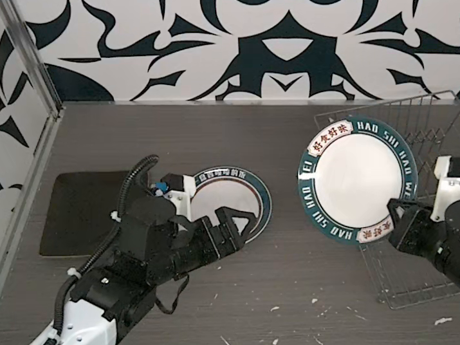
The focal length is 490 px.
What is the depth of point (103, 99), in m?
1.28
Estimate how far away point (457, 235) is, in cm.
53.5
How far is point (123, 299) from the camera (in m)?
0.57
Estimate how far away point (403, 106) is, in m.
1.10
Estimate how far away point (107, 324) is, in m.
0.54
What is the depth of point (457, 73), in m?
1.23
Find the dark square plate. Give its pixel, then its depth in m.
(65, 191), 1.049 m
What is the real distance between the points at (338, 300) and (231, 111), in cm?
58.1
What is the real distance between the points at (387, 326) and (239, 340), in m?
0.27
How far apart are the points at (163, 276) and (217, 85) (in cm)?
68.7
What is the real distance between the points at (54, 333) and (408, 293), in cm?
62.4
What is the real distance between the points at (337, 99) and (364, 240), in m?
0.61
